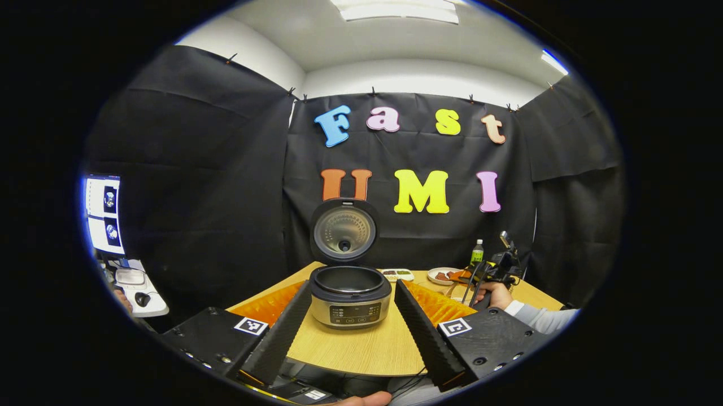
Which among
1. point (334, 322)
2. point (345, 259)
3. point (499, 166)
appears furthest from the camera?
point (499, 166)

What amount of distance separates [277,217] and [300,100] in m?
1.07

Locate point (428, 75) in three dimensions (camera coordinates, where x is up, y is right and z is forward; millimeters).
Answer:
(1311, 603, 1131)

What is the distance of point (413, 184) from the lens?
105.7cm

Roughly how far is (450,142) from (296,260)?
1.37 m

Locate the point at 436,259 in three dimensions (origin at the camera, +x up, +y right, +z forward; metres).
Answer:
(-0.385, 0.457, 0.983)

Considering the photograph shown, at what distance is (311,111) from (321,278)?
1.30 meters

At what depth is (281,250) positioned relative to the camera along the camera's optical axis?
106.9 centimetres

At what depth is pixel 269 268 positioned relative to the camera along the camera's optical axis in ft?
3.19

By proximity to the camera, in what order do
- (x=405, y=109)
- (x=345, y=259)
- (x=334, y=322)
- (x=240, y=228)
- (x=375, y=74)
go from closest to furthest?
(x=334, y=322)
(x=345, y=259)
(x=240, y=228)
(x=405, y=109)
(x=375, y=74)

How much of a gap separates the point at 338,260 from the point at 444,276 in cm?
53.2

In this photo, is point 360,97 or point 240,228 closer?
point 240,228

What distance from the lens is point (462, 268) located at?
945 millimetres

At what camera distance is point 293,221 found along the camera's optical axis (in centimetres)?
111.1

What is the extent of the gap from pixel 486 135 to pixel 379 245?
1.16m

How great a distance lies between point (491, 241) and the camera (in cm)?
91.8

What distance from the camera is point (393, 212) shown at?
1.06 m

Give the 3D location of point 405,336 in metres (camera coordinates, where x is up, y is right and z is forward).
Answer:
(-0.382, 0.113, 0.326)

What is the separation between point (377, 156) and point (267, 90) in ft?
3.09

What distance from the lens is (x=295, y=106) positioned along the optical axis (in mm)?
1152

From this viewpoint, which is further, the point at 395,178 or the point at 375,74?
the point at 375,74

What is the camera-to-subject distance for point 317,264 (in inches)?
37.87

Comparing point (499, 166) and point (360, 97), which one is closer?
point (499, 166)
